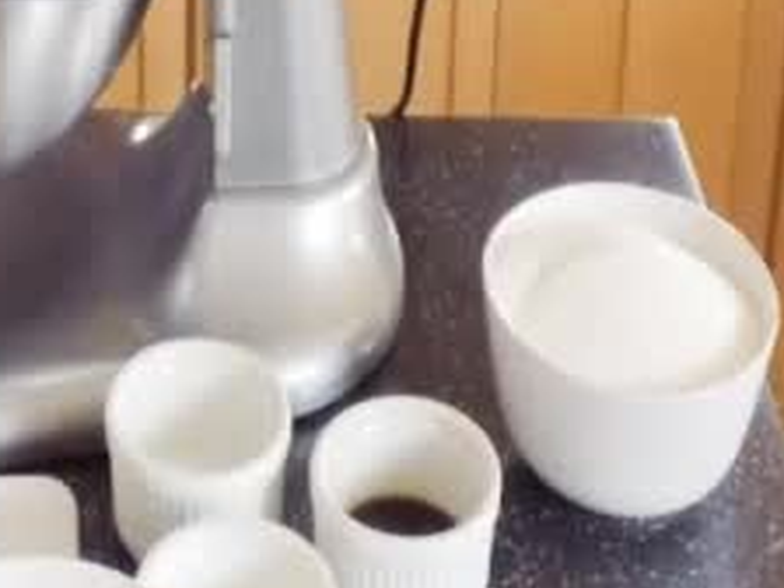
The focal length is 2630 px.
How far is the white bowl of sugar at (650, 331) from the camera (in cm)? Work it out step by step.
Edges: (629, 181), (629, 521)
Real span ≈ 11.3 cm
Span in the image = 521 - 181 = 340 px
Distance = focal length × real span / span in the image = 2630 × 11.3 / 340 = 87.4 cm
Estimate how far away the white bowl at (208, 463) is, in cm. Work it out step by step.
Edges: (141, 350), (141, 560)
Real span ≈ 7.1 cm
Span in the image = 560 - 350 = 210 px
Distance = focal length × real span / span in the image = 2630 × 7.1 / 210 = 88.9 cm
